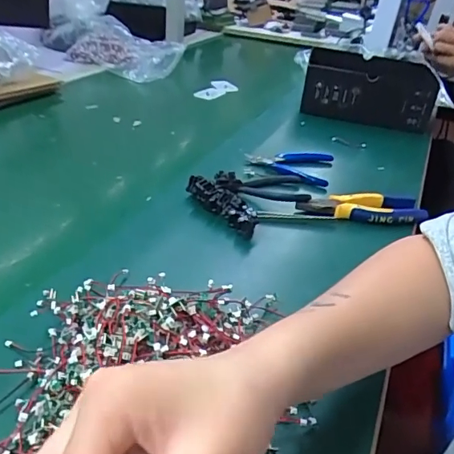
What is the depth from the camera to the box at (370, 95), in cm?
95.6
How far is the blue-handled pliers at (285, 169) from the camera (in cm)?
70.0
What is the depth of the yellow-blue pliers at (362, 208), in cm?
59.3
